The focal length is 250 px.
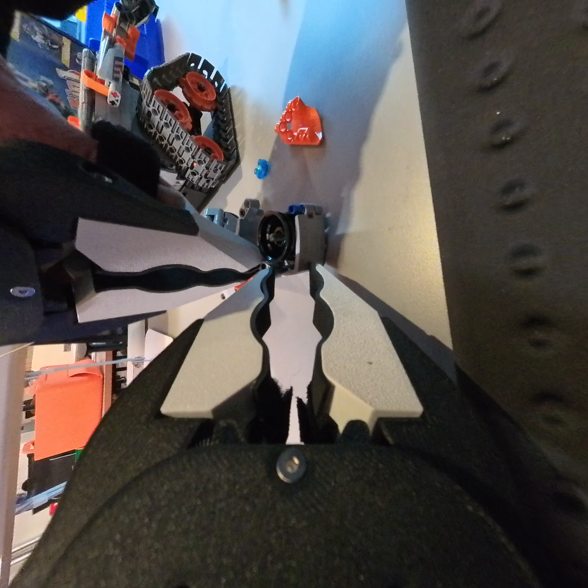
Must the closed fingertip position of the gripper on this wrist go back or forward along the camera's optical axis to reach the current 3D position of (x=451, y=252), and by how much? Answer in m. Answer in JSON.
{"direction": "back", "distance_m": 0.053}

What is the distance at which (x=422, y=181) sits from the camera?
0.119 metres

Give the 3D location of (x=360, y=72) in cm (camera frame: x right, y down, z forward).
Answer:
(3.9, -13.1, 14.6)

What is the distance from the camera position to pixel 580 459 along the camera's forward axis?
6.7cm

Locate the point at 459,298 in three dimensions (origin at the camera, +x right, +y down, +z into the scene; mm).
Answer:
(64, 2, 96)

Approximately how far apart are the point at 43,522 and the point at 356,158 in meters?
4.454

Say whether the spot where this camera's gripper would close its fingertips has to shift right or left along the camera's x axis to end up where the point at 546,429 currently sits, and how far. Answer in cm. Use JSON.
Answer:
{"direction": "right", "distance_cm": 7.4}

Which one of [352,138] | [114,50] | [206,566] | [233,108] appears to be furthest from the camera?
[233,108]

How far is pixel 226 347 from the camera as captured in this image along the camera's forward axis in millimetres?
81

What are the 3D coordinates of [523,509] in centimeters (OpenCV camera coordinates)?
(7.0, 6.6, 7.6)

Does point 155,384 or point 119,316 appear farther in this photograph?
point 119,316

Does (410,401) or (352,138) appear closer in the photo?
(410,401)

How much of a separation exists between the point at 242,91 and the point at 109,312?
0.248 m

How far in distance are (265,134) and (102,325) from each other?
0.192 meters

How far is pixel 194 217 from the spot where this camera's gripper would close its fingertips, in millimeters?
63

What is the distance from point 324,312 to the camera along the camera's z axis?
10.1 cm

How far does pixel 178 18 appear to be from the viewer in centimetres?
40.0

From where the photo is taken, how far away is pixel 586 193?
6.8cm

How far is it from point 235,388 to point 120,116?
263 millimetres

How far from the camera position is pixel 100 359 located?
1.460 metres

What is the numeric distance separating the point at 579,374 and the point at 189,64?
36.0 cm

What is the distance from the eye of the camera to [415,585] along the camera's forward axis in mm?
36

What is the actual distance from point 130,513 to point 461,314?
11.1 centimetres

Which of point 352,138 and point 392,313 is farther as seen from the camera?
point 352,138

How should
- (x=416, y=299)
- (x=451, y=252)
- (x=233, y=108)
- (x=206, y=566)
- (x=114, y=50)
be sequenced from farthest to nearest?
1. (x=233, y=108)
2. (x=114, y=50)
3. (x=416, y=299)
4. (x=451, y=252)
5. (x=206, y=566)

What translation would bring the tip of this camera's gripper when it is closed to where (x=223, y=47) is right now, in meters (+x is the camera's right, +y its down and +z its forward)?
(-0.080, -0.263, 0.127)

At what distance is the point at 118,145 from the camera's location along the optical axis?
98 millimetres
